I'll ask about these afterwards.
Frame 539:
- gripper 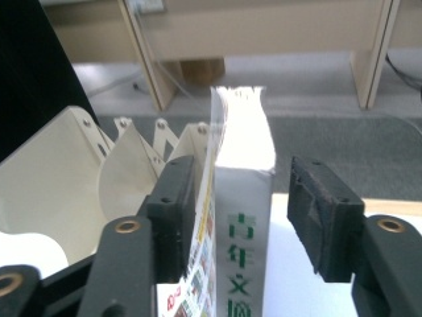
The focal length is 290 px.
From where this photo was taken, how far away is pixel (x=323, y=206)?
roughly 7 centimetres

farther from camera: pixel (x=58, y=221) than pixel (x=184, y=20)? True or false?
false

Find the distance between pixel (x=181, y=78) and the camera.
roughly 191 centimetres

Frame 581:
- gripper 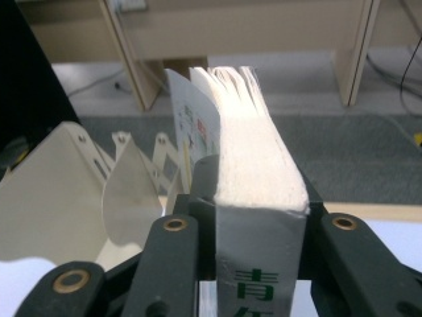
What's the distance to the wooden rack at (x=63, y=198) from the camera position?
roughly 32 centimetres

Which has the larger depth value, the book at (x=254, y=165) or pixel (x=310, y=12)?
pixel (x=310, y=12)

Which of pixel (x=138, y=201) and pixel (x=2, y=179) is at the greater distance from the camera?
pixel (x=2, y=179)

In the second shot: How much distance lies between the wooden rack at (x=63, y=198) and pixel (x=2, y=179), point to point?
roughly 144 centimetres

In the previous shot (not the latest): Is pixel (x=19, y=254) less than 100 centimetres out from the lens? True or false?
true

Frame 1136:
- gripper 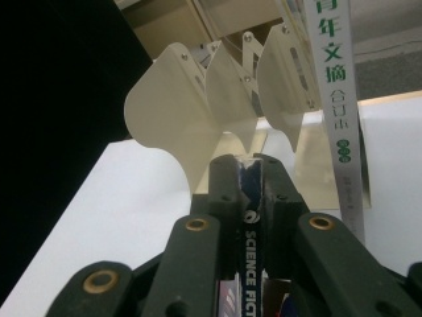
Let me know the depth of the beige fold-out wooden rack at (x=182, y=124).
roughly 41 centimetres

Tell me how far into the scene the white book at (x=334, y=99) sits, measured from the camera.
roughly 14 centimetres

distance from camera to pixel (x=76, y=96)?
roughly 150 centimetres

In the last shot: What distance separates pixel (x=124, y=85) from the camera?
roughly 159 centimetres

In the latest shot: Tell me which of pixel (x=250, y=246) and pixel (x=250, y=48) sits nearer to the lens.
pixel (x=250, y=246)

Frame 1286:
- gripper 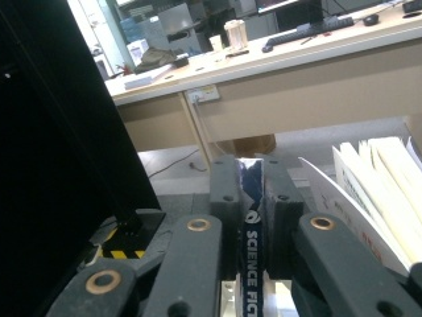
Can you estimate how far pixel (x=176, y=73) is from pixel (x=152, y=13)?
roughly 327 centimetres

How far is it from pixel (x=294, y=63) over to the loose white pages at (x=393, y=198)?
roughly 126 centimetres

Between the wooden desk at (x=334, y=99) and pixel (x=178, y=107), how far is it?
roughly 82 centimetres

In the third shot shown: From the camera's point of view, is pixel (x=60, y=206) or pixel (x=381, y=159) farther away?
pixel (x=60, y=206)

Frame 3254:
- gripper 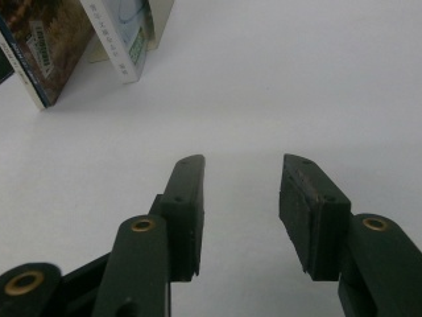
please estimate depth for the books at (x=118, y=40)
roughly 24 centimetres

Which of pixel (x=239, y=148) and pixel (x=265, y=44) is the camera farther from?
pixel (x=265, y=44)

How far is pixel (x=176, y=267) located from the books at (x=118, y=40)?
roughly 21 centimetres

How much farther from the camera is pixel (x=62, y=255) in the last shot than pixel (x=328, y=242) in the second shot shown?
10 centimetres

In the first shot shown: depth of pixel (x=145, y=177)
roughly 35 centimetres

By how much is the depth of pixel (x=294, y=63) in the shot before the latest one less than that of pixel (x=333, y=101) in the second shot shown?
29 centimetres

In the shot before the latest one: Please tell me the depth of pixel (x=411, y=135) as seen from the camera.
roughly 168 centimetres

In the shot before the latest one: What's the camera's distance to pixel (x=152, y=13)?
roughly 438 centimetres

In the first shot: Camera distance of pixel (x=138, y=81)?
roughly 214 centimetres

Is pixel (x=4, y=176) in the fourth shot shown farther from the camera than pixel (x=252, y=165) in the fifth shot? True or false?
true

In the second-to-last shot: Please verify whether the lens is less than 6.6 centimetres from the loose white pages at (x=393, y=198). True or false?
false

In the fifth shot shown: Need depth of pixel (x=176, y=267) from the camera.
roughly 8 centimetres

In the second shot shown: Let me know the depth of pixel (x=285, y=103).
roughly 164 centimetres

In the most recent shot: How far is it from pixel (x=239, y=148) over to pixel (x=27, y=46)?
roughly 20 centimetres

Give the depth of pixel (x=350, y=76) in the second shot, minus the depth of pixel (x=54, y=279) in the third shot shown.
98 centimetres

